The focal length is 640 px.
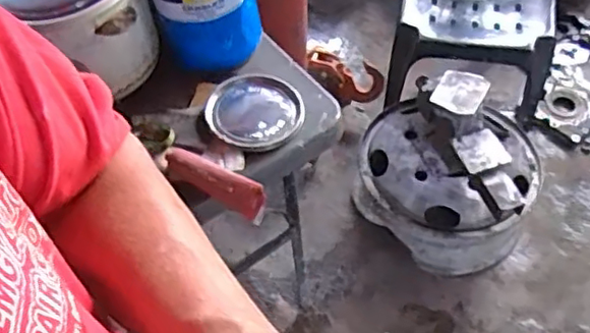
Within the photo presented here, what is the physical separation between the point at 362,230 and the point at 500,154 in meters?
0.428

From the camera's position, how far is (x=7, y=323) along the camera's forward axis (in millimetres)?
242

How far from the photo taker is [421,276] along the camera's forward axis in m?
1.644

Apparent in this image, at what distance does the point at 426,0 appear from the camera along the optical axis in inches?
68.25

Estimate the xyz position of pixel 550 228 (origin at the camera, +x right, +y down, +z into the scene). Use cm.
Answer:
(67.4, 16.4, 172.8)

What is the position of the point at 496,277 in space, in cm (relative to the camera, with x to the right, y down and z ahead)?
(50.6, 27.8, 163.9)

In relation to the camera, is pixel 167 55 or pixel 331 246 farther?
pixel 331 246

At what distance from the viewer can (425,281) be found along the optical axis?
1631 mm

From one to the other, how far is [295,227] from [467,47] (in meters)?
0.689

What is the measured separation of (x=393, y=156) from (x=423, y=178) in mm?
97

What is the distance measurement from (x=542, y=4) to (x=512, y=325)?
31.71 inches

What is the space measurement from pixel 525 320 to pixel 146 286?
138.7cm

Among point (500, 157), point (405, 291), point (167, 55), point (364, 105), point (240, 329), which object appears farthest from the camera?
point (364, 105)

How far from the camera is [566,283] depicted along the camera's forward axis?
1.639 meters

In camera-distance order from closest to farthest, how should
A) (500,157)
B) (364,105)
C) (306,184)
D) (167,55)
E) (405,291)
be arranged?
(167,55) → (500,157) → (405,291) → (306,184) → (364,105)

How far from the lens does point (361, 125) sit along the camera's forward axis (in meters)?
1.994

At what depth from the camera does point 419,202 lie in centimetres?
154.9

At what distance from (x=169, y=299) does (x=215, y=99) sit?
69.2 cm

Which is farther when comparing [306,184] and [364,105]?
[364,105]

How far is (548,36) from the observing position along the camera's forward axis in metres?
1.607

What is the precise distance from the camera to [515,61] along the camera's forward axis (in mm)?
1619

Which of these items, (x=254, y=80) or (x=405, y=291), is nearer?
(x=254, y=80)

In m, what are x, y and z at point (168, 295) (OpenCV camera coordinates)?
(-0.072, 0.073, 0.361)
